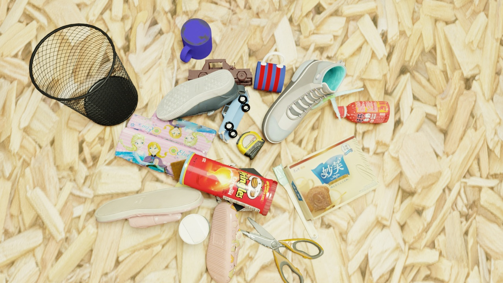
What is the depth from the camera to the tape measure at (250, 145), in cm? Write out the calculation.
Edge pixels: (257, 133), (242, 154)
Real size across the view ≈ 6.8 cm
Size in pixels = √((257 − 242)² + (154 − 133)²) = 26 px
Focal length ≈ 360 px
Distance = focal length × real size / size in pixels = 360 × 6.8 / 26 = 94.2 cm
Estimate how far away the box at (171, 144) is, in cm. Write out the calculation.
Edge pixels: (123, 129), (205, 156)
Real size across the view ≈ 22.3 cm
Size in pixels = √((205 − 123)² + (156 − 129)²) = 86 px
Distance = focal length × real size / size in pixels = 360 × 22.3 / 86 = 93.3 cm
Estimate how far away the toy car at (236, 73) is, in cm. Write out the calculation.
Edge pixels: (188, 70), (253, 76)
Real size across the view ≈ 17.4 cm
Size in pixels = √((253 − 188)² + (76 − 70)²) = 65 px
Distance = focal length × real size / size in pixels = 360 × 17.4 / 65 = 96.4 cm
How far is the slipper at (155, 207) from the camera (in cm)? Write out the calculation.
Edge pixels: (96, 219), (203, 198)
Real size across the view ≈ 26.1 cm
Size in pixels = √((203 − 96)² + (219 − 198)²) = 109 px
Distance = focal length × real size / size in pixels = 360 × 26.1 / 109 = 86.2 cm
